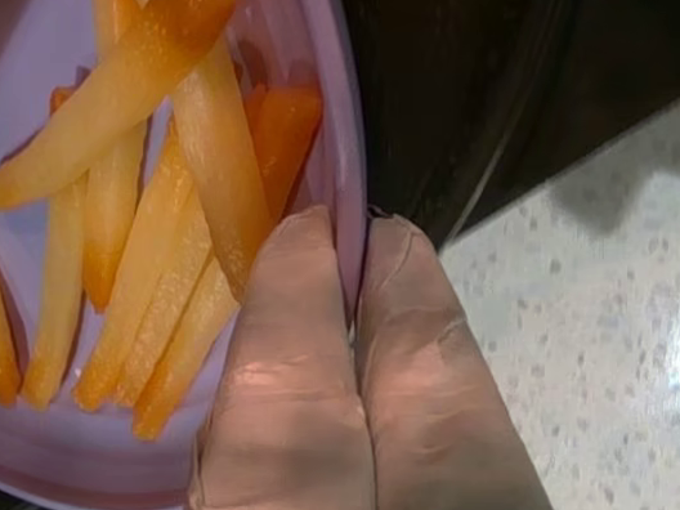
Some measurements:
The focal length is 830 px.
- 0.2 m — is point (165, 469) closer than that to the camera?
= Yes.
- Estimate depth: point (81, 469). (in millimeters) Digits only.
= 181
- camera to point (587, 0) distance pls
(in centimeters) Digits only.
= 17.2
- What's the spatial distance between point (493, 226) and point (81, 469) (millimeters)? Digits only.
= 110
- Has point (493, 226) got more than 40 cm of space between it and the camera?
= No.
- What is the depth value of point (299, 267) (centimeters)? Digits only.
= 11.2
